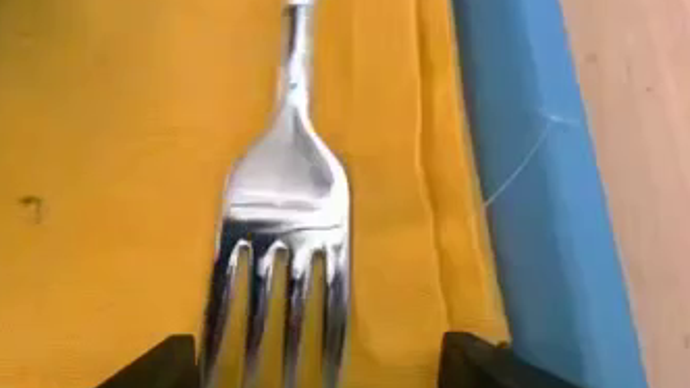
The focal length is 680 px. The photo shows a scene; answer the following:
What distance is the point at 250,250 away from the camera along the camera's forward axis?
12.2cm

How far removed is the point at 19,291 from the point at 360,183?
6.7cm

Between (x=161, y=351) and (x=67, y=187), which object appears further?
(x=67, y=187)

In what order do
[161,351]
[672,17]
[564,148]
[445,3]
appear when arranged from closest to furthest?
1. [161,351]
2. [564,148]
3. [445,3]
4. [672,17]

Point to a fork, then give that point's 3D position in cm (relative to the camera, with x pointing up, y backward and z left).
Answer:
(289, 179), at (0.3, -13.0, 1.1)

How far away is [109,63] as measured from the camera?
0.480ft

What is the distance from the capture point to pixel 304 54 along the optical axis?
0.483 feet

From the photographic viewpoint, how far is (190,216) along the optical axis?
12.8 centimetres

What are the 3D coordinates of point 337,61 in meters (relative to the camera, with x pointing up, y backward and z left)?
(0.028, -0.146, 0.002)

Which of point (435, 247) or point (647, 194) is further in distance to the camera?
point (647, 194)

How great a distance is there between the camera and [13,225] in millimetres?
123

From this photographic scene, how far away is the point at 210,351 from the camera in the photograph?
0.114 meters

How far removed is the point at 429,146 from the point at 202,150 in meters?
0.045

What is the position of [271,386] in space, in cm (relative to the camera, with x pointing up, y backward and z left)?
(-3.3, -11.4, 1.3)

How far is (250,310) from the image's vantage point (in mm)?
118

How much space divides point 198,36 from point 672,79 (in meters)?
0.114

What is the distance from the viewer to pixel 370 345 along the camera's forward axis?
11.5 centimetres

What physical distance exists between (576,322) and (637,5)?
104 mm
